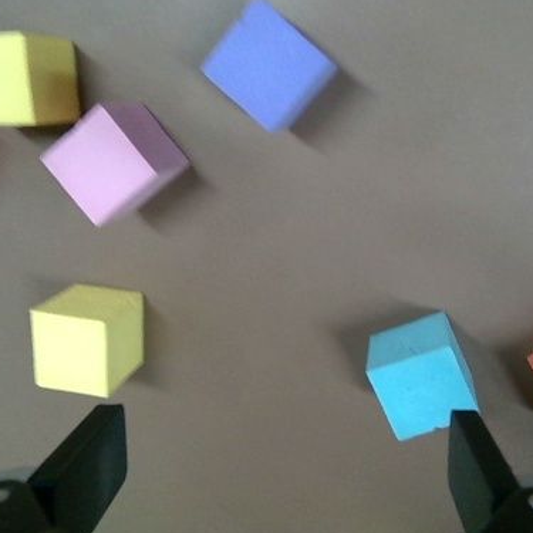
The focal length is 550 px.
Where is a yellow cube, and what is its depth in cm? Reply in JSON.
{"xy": [88, 329], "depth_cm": 40.4}
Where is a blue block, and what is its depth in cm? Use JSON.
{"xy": [266, 66], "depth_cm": 34.2}
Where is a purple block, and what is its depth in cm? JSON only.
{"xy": [114, 159], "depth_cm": 37.1}
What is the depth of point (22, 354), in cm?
48.8
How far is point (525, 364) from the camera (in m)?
0.427
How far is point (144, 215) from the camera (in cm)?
44.1
